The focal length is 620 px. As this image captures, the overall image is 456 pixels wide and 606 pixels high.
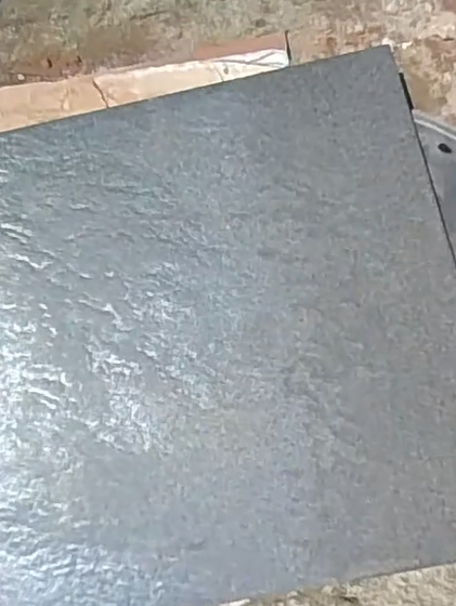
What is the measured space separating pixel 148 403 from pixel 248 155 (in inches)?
8.48

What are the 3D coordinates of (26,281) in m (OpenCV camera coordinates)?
(-0.166, -0.019, 0.500)

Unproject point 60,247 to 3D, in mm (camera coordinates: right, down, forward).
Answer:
(-140, -47, 504)

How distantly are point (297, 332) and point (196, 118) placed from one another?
196 millimetres

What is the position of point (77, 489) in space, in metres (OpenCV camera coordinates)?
(-0.117, 0.141, 0.486)

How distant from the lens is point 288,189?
50.6 cm

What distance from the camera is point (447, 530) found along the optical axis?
1.587 ft

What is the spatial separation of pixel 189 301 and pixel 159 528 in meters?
0.172

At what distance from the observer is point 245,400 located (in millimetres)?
492

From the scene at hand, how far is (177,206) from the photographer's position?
507 mm

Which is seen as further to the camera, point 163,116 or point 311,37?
point 311,37

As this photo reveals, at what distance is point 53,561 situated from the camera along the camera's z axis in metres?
0.483

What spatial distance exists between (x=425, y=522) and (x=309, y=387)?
122mm

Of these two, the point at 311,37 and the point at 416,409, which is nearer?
the point at 416,409

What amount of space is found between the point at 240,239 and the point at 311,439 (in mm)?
162

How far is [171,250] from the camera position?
0.502 metres

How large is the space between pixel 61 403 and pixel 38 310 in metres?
0.076

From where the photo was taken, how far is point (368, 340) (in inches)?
19.47

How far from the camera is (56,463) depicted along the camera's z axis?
48.8 cm

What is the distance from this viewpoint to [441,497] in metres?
0.485

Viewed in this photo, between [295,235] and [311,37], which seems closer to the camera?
[295,235]
